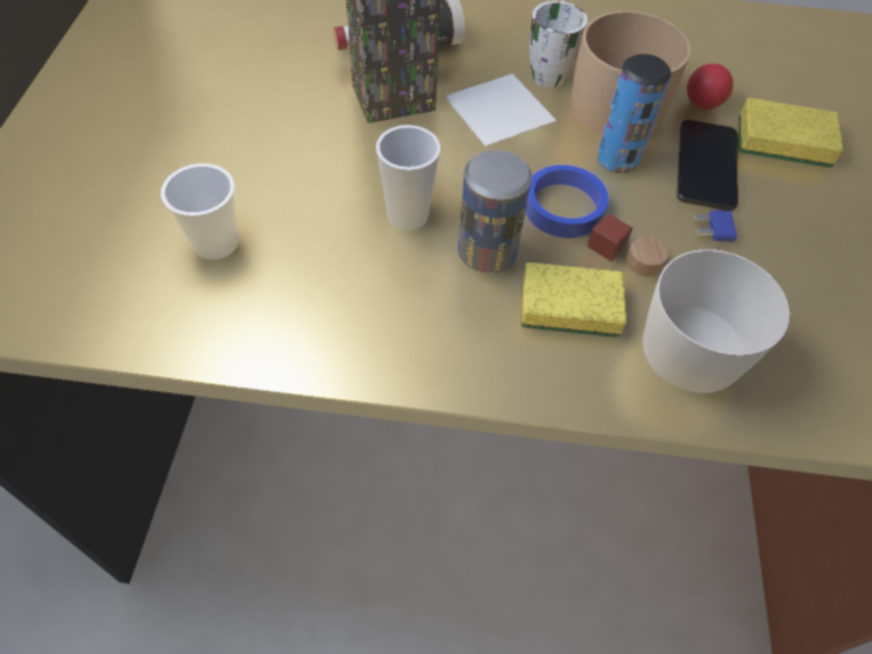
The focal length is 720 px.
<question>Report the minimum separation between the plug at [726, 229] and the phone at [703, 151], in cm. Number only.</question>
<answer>1</answer>
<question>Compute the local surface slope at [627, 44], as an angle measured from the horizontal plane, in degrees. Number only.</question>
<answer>89</answer>
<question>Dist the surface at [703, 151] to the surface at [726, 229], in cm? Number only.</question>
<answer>13</answer>
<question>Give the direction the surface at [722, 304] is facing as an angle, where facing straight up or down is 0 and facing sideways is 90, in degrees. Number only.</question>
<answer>83</answer>
